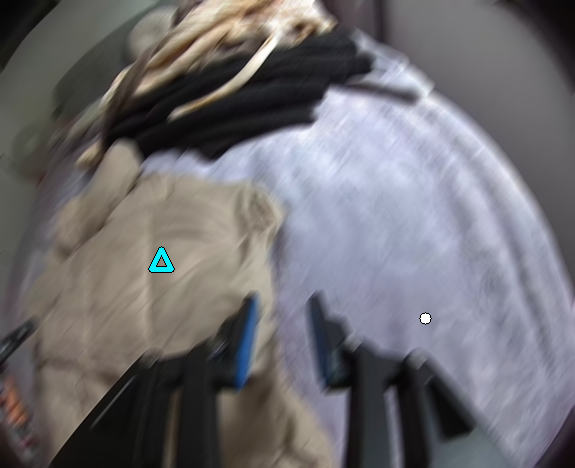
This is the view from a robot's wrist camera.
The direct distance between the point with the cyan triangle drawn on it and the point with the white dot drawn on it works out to 20 cm.
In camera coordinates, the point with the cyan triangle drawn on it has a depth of 14 cm.
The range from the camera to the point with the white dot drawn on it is 13 cm.
